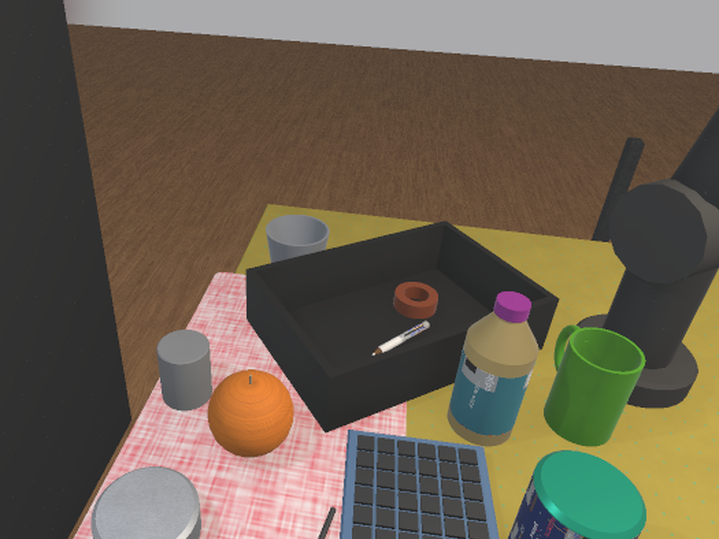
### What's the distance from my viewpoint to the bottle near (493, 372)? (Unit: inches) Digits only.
21.6

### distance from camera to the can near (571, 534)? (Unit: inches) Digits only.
16.3

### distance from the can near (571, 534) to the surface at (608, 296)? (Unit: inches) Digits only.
19.6

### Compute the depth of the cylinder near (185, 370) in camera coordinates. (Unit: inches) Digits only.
22.0

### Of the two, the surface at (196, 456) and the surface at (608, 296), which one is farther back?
surface at (608, 296)

